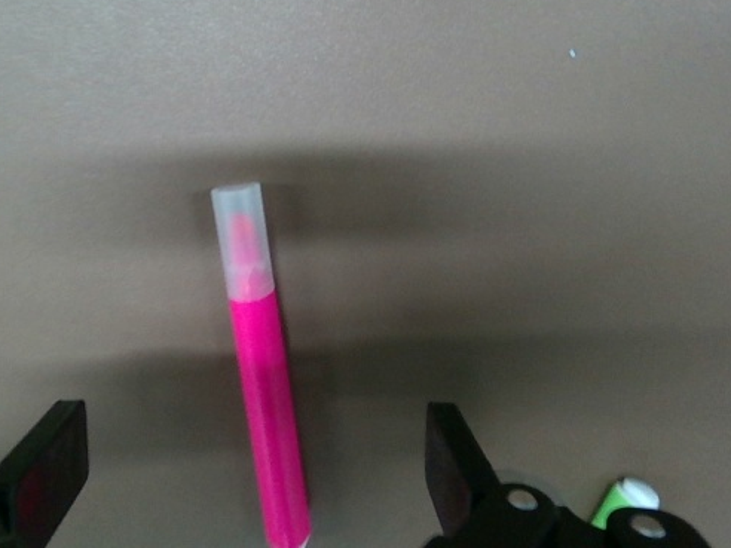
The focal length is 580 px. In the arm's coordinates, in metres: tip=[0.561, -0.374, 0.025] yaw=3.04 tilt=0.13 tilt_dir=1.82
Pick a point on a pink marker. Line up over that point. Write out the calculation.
Pink marker: at (260, 357)
Going straight down, the gripper lands at: (259, 368)
Gap right in the image ≈ 0.000 m
Gap up in the image ≈ 0.005 m
Image right, in the arm's axes = (cos(yaw), sin(yaw)) = (cos(3.04), sin(3.04)) = (-0.995, 0.101)
Image up, in the arm's axes = (-sin(yaw), cos(yaw)) = (-0.101, -0.995)
Move = gap right · image right + gap up · image up = 0.000 · (-0.995, 0.101) + 0.005 · (-0.101, -0.995) = (-0.001, -0.005) m
Goal = tip + move = (0.561, -0.374) + (-0.001, -0.005) = (0.560, -0.379) m
Length of the move = √((-0.001)² + (-0.005)²) = 0.005 m
Lined up already (within 0.02 m)? 0.005 < 0.02, so yes
